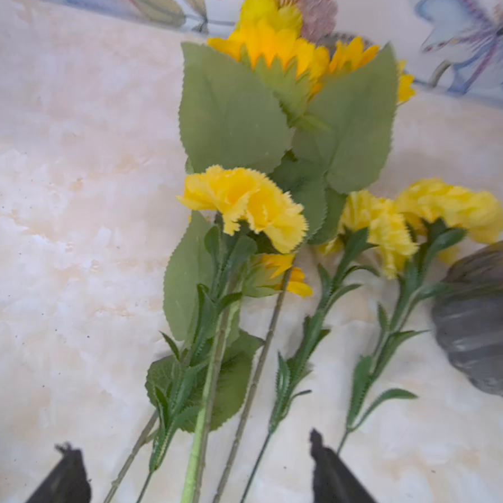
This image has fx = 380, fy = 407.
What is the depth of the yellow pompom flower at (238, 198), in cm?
19.9
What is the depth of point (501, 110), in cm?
35.1
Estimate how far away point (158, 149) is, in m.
0.356
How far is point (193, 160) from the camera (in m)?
0.272
